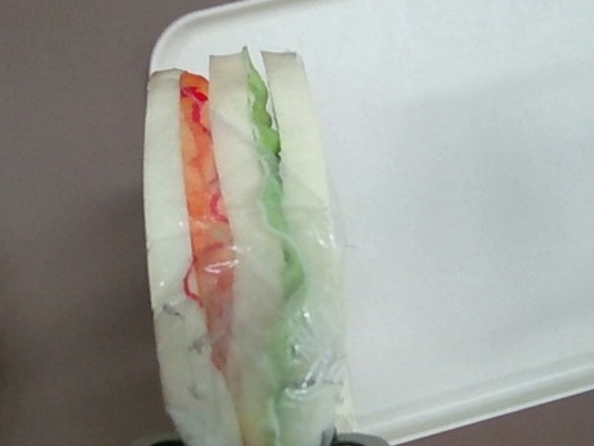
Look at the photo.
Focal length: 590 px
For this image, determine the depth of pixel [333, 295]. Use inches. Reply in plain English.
5 inches from the camera.
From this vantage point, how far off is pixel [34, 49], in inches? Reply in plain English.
13 inches from the camera.
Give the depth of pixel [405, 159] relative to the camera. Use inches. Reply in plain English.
It's 13 inches away.
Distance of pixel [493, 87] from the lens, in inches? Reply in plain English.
That's 13 inches.
